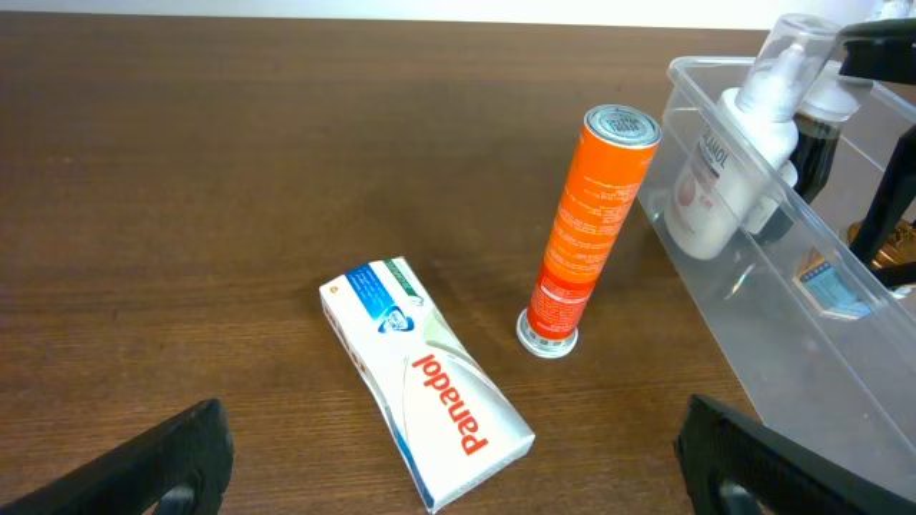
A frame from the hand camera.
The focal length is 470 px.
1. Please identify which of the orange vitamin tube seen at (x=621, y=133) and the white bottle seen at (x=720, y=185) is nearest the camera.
Looks like the orange vitamin tube.
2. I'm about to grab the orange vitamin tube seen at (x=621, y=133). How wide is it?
2.5 cm wide.
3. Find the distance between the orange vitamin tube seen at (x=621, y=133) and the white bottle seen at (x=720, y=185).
About 14.4 cm, straight-line.
